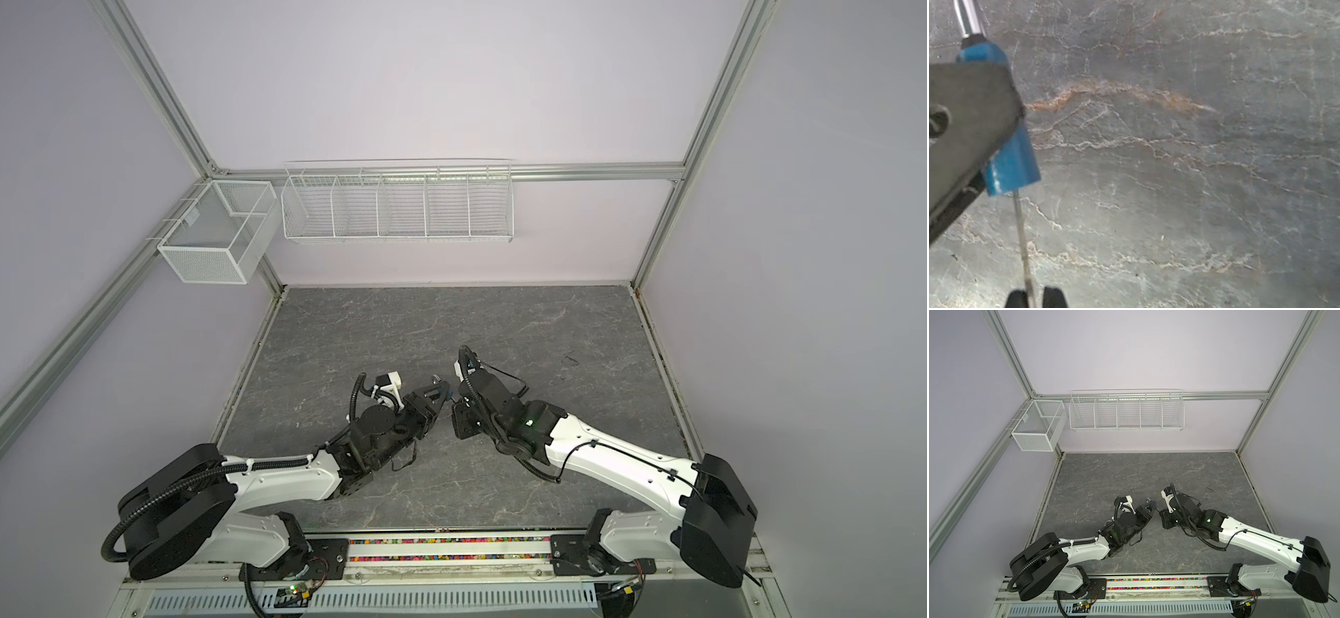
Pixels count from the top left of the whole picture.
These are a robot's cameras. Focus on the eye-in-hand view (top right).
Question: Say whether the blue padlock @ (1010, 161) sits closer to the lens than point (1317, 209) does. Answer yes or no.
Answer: yes

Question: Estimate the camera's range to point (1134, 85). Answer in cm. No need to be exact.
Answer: 27 cm.

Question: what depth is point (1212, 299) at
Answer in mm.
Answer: Approximately 250 mm.

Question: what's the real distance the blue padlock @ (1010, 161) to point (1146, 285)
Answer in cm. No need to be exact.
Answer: It's about 18 cm.

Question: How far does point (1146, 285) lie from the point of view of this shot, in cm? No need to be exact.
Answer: Close to 25 cm.

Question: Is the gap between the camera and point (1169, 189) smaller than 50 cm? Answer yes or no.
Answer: yes

